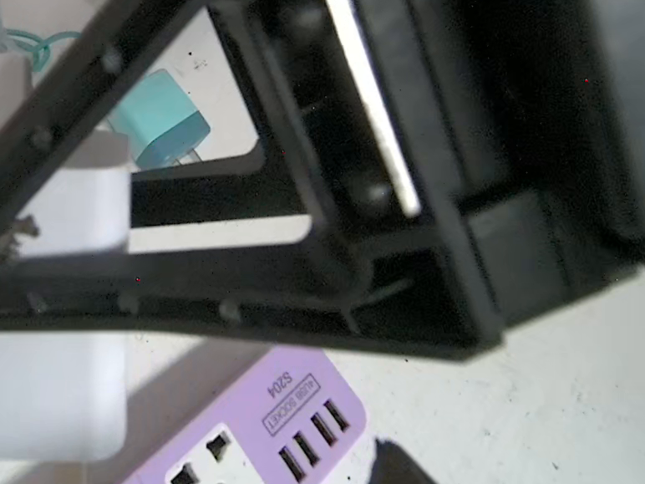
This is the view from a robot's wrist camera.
Tell me whether the spot at pixel (432, 456) is closer to the camera than the spot at pixel (269, 435). No.
Which has the lower depth value, the spot at pixel (318, 52) or the spot at pixel (104, 343)? The spot at pixel (318, 52).
How far back from the lens is the spot at pixel (302, 316) (m)? 0.082 m.
depth of the spot at pixel (544, 445)
Report lengths in m. 0.366 m.
What is the depth value of the spot at pixel (83, 339) (m)? 0.087 m.
What is the true 3D distance from the spot at pixel (302, 316) to the spot at pixel (432, 456) (m)? 0.267 m.
